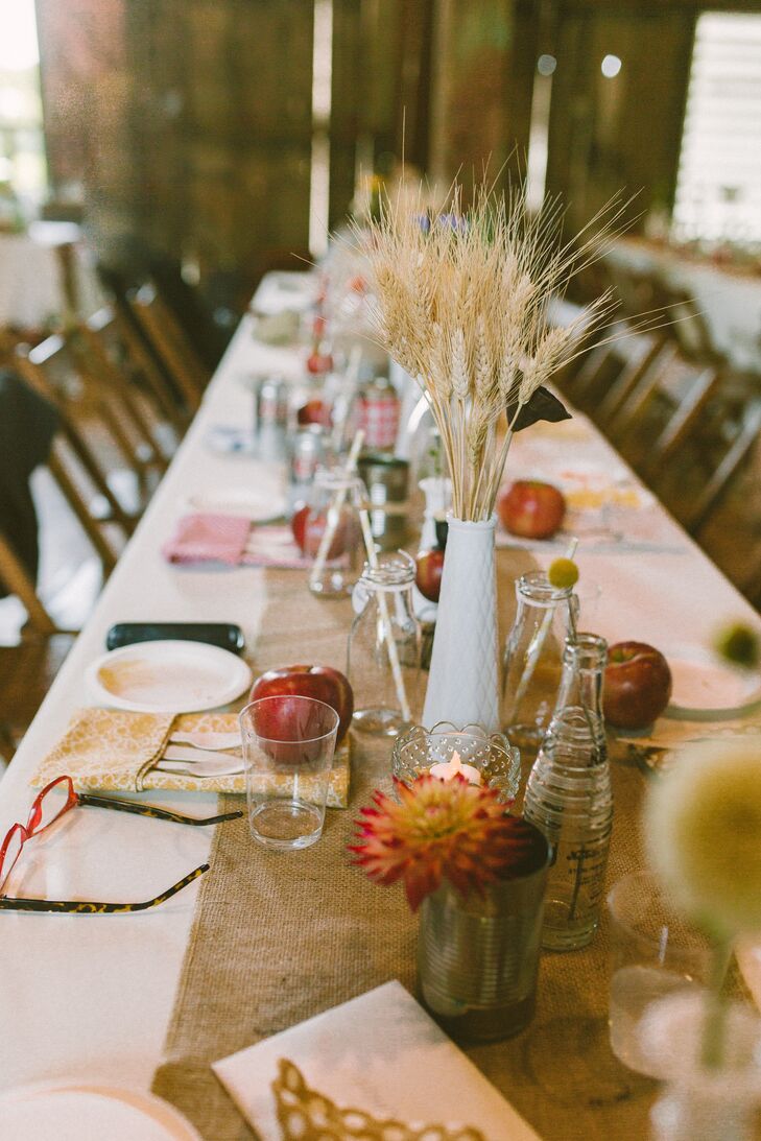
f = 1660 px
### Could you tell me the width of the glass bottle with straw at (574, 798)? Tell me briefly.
The glass bottle with straw at (574, 798): about 0.2 ft.

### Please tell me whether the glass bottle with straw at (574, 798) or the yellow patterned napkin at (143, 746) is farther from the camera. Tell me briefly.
That would be the yellow patterned napkin.

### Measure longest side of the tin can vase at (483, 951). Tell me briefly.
Best guess, 0.5 ft.

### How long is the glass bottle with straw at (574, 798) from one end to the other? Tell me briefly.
0.7 ft end to end.

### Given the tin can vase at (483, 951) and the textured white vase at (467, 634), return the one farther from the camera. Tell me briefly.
The textured white vase, I'd say.

